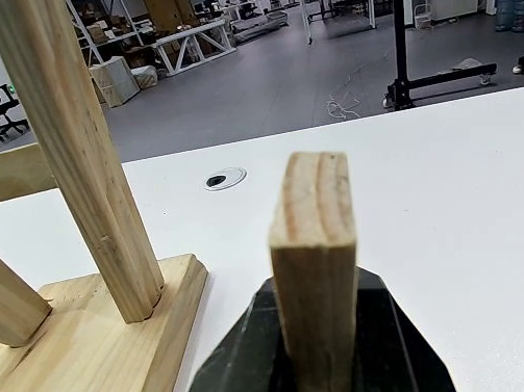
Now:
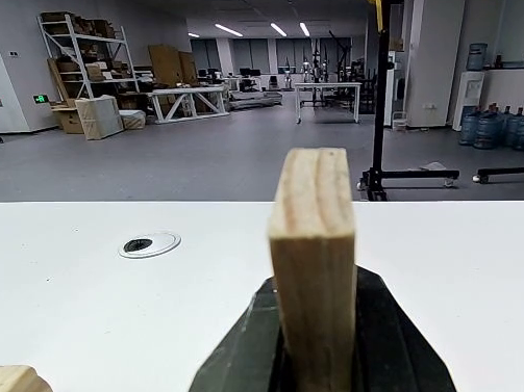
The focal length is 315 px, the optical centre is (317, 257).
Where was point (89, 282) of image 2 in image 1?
[193, 211]
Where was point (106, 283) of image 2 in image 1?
[205, 210]
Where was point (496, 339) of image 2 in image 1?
[502, 198]
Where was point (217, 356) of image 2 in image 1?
on the gripper
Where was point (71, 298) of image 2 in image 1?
[187, 223]
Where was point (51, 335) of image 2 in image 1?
[186, 245]
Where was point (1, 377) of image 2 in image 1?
[179, 260]
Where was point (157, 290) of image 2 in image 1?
[243, 208]
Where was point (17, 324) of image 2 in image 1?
[160, 243]
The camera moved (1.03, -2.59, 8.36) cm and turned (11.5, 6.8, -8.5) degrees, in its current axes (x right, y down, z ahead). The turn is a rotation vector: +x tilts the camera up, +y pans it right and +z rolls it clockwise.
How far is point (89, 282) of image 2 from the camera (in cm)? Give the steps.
Same point in image 1: (193, 211)
Lens distortion: small
With the camera's turn undone = (193, 211) rotated by (-11.5, -6.8, 8.5) degrees = (154, 252)
Parallax in x = 154 - 89 = 65 px
Pixels from centre = 154 - 317 = -163 px
Depth = (focal length × move right - pixels from centre × move ahead) / parallax = (315 × 1.03 - (-163) × 8.36) / 65 = (324.45 - (-1362.68)) / 65 = 1687.13 / 65 = 26.0 cm
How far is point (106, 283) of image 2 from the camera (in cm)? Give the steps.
Same point in image 1: (205, 210)
Lens distortion: small
With the camera's turn undone = (205, 210) rotated by (-11.5, -6.8, 8.5) degrees = (167, 253)
Parallax in x = 167 - 106 = 61 px
Pixels from centre = 167 - 317 = -150 px
Depth = (focal length × move right - pixels from centre × move ahead) / parallax = (315 × 1.03 - (-150) × 8.36) / 61 = (324.45 - (-1254)) / 61 = 1578.45 / 61 = 25.9 cm
